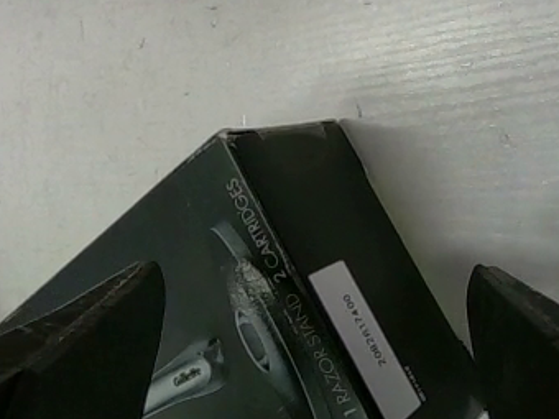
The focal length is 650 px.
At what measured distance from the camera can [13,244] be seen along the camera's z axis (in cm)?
31.7

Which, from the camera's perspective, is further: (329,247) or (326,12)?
(326,12)

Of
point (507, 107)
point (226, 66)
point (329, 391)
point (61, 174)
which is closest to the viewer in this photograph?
point (329, 391)

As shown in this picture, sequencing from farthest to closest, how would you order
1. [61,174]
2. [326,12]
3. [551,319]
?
[61,174] → [326,12] → [551,319]

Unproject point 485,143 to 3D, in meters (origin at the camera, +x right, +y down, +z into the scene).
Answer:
(0.057, -0.018, 0.175)

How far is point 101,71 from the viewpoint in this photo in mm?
262

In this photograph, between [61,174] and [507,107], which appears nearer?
[507,107]

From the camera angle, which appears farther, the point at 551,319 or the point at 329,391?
the point at 329,391

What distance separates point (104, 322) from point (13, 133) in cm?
22.0

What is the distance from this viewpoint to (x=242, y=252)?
152 millimetres

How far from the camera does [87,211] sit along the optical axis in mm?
281

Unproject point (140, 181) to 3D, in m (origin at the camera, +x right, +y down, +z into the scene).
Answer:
(-0.054, -0.011, 0.259)

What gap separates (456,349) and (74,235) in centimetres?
17.8

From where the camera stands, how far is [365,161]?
7.77 inches

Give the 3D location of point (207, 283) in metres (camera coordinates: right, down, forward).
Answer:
(-0.017, 0.018, 0.160)

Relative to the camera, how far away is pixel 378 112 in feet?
0.631

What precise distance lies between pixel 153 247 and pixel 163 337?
0.024 meters

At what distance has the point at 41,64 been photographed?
284 millimetres

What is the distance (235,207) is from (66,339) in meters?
0.061

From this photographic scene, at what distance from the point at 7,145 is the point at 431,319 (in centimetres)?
22.2

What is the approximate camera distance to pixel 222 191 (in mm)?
154

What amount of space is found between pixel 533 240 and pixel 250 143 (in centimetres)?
8.0

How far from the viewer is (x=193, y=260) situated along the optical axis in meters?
0.162
